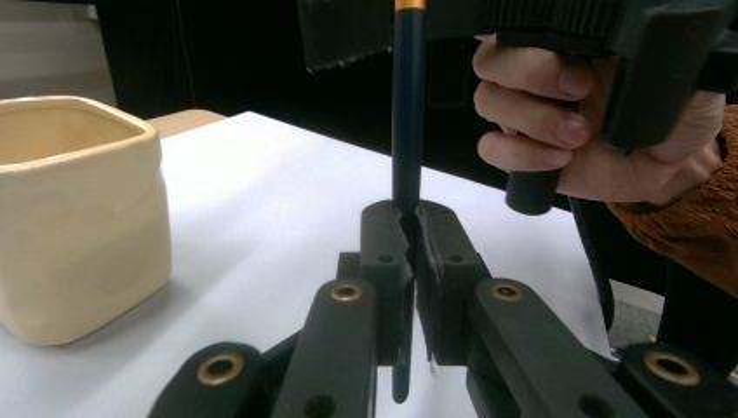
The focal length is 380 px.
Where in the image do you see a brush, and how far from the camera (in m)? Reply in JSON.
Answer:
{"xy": [404, 112], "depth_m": 0.084}

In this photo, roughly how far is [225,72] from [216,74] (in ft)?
0.16

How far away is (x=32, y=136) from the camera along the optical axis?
0.21 metres

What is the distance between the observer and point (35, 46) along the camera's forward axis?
126.2 cm

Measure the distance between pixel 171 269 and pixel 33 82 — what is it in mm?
1534

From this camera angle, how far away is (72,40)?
4.462ft

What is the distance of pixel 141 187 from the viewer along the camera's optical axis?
200 millimetres

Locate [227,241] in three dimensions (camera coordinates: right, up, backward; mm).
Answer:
(-117, -26, -310)

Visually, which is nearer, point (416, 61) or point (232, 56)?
point (416, 61)

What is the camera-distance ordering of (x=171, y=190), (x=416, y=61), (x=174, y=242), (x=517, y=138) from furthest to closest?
(x=171, y=190) → (x=174, y=242) → (x=517, y=138) → (x=416, y=61)

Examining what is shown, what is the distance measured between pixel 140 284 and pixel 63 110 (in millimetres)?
112

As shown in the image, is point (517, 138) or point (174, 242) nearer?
point (517, 138)

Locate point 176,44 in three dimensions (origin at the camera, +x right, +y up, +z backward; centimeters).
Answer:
(-63.3, 54.3, -123.2)

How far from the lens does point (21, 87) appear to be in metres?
1.26

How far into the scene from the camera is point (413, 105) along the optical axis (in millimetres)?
84

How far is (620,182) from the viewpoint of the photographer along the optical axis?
0.19 metres

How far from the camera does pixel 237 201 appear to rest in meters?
0.36

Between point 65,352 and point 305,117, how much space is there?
37.65 inches
